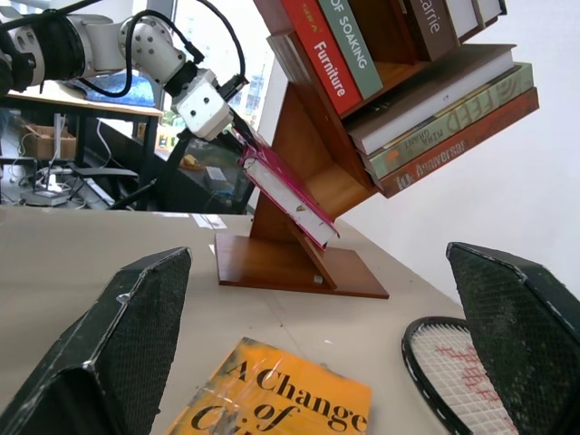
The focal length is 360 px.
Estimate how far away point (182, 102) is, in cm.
39.6
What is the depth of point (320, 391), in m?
0.345
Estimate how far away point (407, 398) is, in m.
0.398
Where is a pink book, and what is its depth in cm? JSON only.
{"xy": [266, 169], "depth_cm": 44.6}
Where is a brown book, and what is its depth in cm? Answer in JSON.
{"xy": [524, 104], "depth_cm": 45.8}
